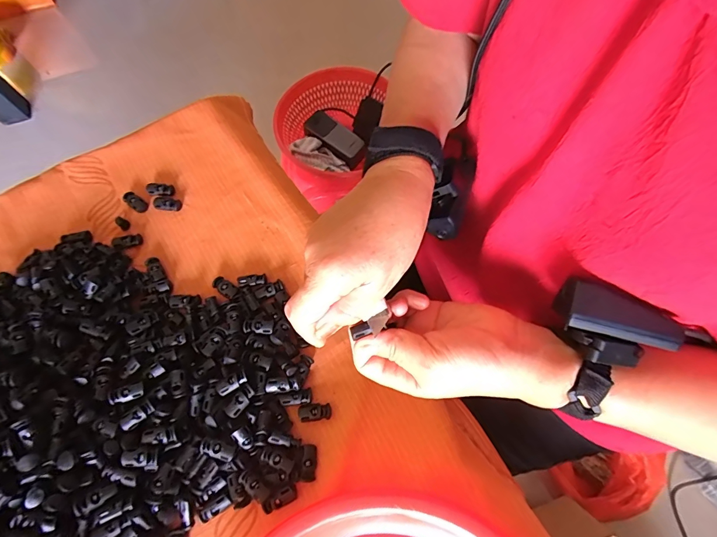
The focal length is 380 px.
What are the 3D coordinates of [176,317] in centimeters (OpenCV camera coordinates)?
(-17.0, 4.6, 35.4)

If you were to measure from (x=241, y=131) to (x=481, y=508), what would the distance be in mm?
445

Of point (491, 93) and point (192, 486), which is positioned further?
point (192, 486)

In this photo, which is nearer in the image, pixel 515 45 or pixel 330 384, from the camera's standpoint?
pixel 515 45

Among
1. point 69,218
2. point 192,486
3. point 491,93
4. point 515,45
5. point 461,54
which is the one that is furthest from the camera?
point 69,218

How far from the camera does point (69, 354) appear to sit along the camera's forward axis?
0.32 meters

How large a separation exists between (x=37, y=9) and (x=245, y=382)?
5.515ft

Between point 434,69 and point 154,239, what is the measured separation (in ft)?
1.05

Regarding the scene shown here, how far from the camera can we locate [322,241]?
25.7 centimetres

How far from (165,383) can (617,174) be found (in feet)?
1.18

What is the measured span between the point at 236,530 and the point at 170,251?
0.855ft

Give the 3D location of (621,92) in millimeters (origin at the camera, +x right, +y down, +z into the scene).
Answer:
(132, -88, 190)

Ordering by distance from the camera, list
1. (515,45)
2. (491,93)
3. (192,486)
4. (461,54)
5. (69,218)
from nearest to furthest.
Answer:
1. (515,45)
2. (491,93)
3. (192,486)
4. (461,54)
5. (69,218)

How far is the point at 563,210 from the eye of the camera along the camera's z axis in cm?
25.8

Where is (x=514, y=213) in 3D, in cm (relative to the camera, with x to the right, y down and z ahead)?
(11.6, -4.1, 28.2)

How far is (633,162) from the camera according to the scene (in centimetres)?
20.2

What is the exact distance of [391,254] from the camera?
0.25 metres

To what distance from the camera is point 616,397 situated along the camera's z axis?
248mm

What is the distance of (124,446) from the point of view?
0.975 feet

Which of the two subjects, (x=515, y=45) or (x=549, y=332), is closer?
(x=515, y=45)

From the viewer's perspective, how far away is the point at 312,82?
780 mm

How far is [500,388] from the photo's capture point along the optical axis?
0.851ft
